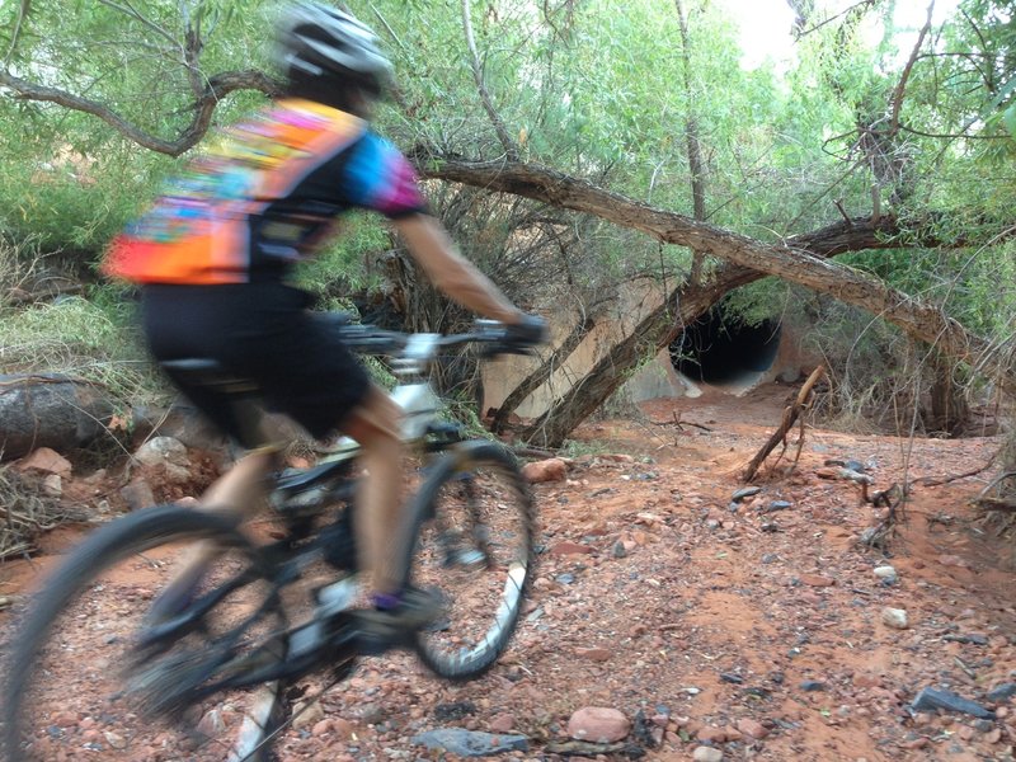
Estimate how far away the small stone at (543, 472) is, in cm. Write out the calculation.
Edge pixels: (525, 475), (568, 466)
True size ≈ 34.2 cm
Size in pixels = √((568 - 525)² + (475 - 466)²) = 44 px
Focal length ≈ 830 px
Depth = focal length × true size / size in pixels = 830 × 34.2 / 44 = 645.1 cm
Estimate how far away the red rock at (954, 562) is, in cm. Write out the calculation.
Edge pixels: (937, 560), (967, 564)
True size ≈ 15.6 cm
Size in pixels = √((967 - 937)² + (564 - 560)²) = 30 px
Depth = focal length × true size / size in pixels = 830 × 15.6 / 30 = 431.6 cm
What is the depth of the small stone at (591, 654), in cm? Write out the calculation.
Edge pixels: (575, 653), (611, 653)
True size ≈ 15.3 cm
Size in pixels = 611 - 575 = 36 px
Depth = focal length × true size / size in pixels = 830 × 15.3 / 36 = 352.8 cm
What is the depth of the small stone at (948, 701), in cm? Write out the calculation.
Edge pixels: (911, 703), (995, 714)
True size ≈ 31.0 cm
Size in pixels = √((995 - 911)² + (714 - 703)²) = 85 px
Depth = focal length × true size / size in pixels = 830 × 31.0 / 85 = 302.7 cm
